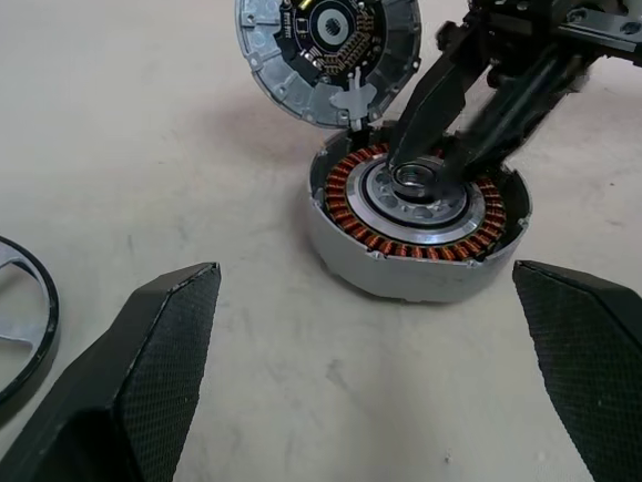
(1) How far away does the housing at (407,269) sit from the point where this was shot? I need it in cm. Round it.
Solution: roughly 15 cm
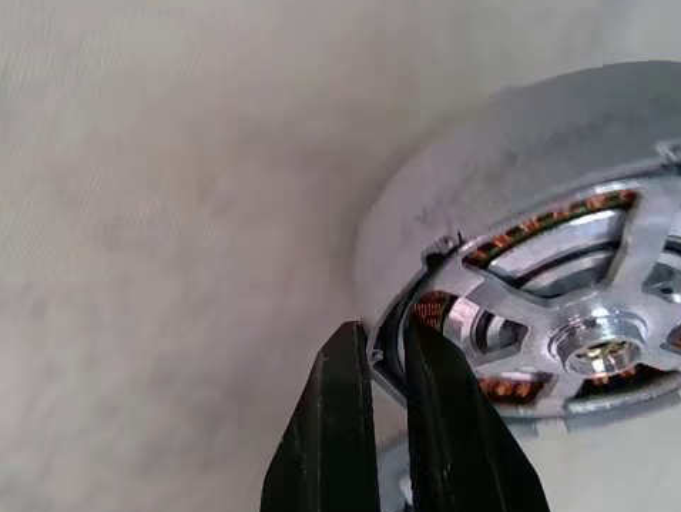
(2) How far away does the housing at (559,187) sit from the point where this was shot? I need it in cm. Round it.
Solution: roughly 7 cm
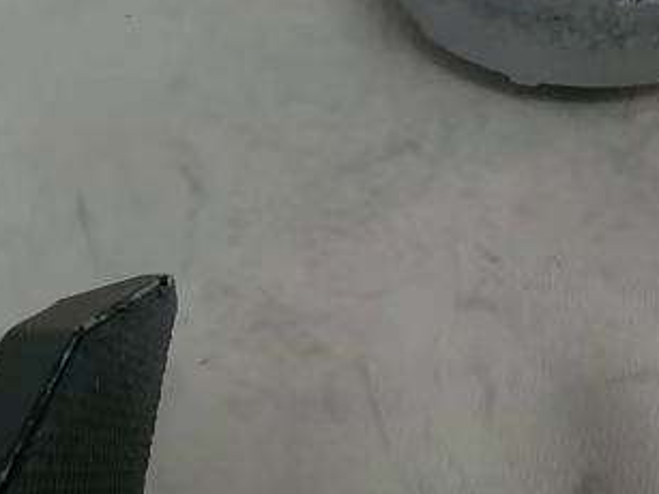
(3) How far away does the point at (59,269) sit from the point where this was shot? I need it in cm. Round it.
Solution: roughly 15 cm
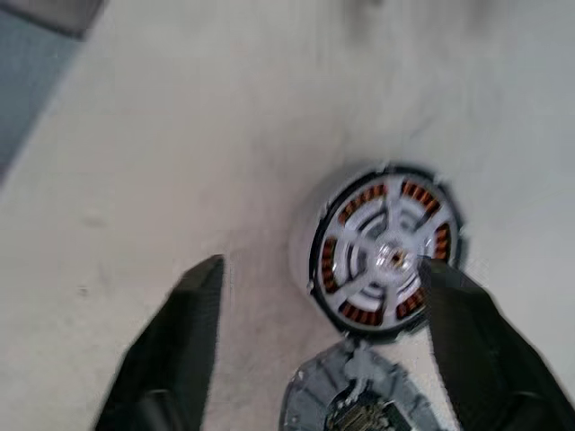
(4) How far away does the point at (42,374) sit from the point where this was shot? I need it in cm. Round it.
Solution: roughly 15 cm
